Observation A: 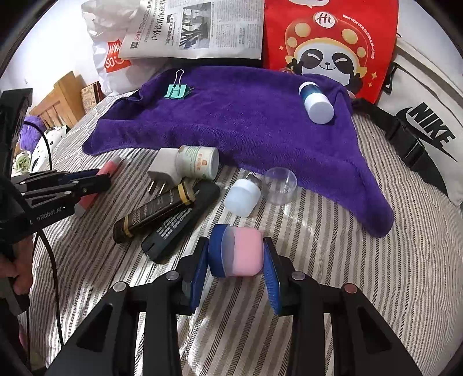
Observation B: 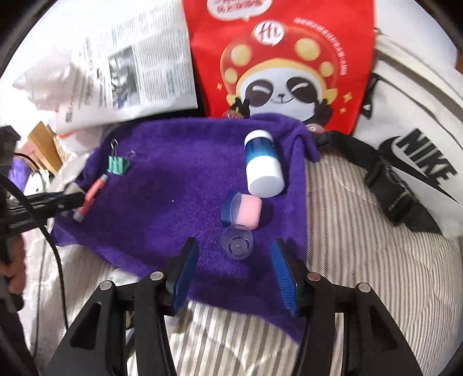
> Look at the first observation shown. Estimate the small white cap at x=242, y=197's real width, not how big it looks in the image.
Around 0.9 inches across.
